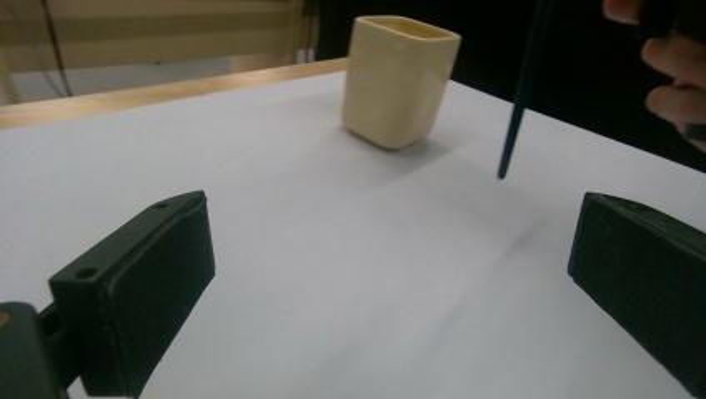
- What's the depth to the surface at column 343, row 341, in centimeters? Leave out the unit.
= 19.0
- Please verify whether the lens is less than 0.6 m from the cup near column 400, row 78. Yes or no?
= Yes
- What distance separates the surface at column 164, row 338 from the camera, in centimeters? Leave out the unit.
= 7.1
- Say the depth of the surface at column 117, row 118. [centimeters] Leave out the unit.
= 33.3
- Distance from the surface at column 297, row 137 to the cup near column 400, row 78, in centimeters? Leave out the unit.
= 11.6
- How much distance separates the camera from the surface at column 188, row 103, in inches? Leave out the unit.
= 15.2
